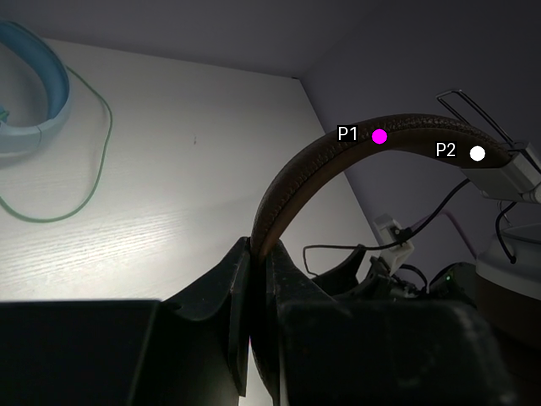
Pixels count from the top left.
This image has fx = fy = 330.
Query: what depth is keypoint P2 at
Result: 14 centimetres
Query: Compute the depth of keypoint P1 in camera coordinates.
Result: 12 centimetres
